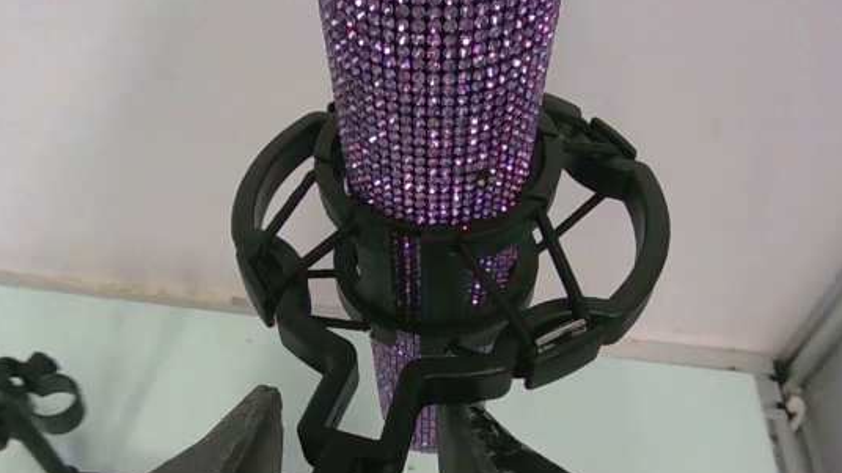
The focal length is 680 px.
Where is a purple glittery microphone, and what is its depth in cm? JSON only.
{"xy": [439, 11], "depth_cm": 10.1}
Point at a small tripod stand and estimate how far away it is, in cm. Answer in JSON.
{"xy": [3, 381], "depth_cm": 36.5}
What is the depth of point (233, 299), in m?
0.67
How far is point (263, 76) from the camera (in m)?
0.48
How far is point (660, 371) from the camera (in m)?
0.59
